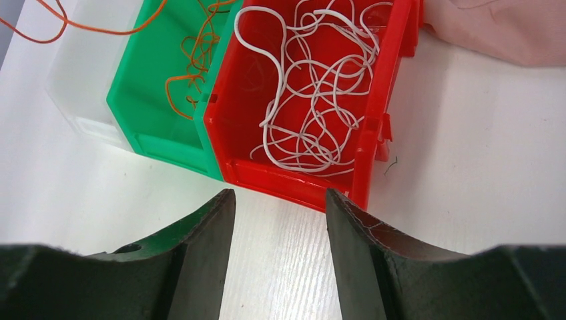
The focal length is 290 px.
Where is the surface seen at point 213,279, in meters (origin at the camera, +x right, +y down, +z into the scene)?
(-0.024, 0.042, 0.103)

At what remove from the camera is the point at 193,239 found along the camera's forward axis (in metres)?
0.08

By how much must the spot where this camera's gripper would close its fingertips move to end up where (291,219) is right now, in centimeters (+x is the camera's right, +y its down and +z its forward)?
(1.0, 3.3, 9.8)

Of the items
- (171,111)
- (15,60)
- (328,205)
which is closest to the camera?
(328,205)

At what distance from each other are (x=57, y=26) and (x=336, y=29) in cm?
52.7

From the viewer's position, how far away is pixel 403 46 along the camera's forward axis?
0.22 m

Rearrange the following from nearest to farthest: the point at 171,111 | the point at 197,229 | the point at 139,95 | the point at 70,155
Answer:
the point at 197,229
the point at 139,95
the point at 171,111
the point at 70,155

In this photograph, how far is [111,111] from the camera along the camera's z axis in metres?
0.27

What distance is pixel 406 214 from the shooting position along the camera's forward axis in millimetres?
211

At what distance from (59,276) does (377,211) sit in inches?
8.28

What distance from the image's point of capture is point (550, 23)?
181 mm

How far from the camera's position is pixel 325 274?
0.23 m

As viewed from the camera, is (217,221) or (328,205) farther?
(328,205)

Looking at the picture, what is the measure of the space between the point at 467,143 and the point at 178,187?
267 mm

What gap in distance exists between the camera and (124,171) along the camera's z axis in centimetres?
35.0

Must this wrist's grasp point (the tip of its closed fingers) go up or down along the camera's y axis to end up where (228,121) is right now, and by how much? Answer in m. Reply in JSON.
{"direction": "up", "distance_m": 0.047}

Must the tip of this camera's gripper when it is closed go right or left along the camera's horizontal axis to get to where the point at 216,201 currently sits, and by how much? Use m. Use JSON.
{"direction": "left", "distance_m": 0.026}

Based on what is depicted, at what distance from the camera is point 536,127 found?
189mm

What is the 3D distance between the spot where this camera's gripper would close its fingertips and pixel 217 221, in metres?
0.05

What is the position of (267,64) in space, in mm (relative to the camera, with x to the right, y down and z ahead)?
(-11, -80, 237)

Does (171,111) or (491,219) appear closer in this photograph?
(491,219)

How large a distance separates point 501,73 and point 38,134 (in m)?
0.60

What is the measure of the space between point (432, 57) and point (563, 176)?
0.12m

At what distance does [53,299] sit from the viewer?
37 millimetres

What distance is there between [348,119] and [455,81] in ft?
0.27

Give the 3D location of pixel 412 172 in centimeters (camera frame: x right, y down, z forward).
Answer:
(9.8, 0.8, 21.5)

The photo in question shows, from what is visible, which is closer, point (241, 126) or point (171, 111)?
point (241, 126)
